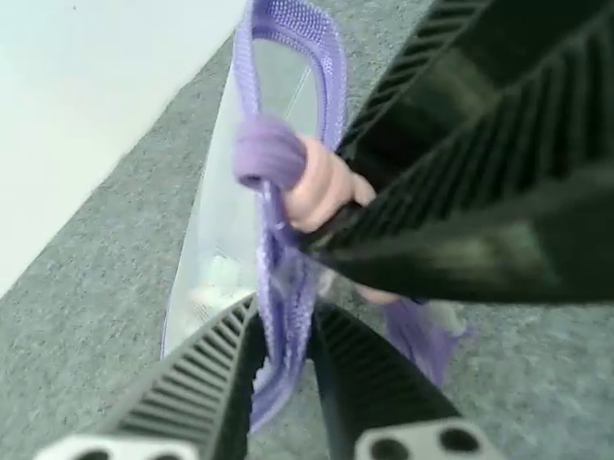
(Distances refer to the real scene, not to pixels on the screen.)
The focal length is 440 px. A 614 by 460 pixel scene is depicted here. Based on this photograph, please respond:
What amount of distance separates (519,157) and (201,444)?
6.6cm

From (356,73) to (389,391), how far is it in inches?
13.49

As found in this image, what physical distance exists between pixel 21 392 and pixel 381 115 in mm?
368

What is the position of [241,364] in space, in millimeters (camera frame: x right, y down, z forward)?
(-15, 30, 98)

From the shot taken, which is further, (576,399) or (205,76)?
(205,76)

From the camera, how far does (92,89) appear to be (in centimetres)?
44.0

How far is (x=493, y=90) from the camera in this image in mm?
83

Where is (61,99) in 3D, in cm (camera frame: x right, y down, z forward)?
(-23.5, -12.5, 42.2)

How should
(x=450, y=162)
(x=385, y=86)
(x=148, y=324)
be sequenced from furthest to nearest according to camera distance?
(x=148, y=324), (x=385, y=86), (x=450, y=162)

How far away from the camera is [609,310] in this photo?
199mm

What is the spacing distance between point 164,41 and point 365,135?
0.47 m

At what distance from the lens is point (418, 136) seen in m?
0.09

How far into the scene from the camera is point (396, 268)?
0.226 ft

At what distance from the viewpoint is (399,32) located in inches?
15.48

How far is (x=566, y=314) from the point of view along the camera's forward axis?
0.20m

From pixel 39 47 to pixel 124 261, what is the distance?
0.21m

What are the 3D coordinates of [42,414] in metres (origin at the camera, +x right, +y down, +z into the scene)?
(-0.188, 0.132, 0.311)

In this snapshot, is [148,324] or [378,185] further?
[148,324]

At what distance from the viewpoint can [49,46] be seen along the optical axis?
1.326 ft

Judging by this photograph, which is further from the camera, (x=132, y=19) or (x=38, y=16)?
(x=132, y=19)

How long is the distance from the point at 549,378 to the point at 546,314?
0.098 ft

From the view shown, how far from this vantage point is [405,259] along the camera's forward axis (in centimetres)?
6.5

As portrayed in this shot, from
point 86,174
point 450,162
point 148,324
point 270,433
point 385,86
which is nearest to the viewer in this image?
point 450,162
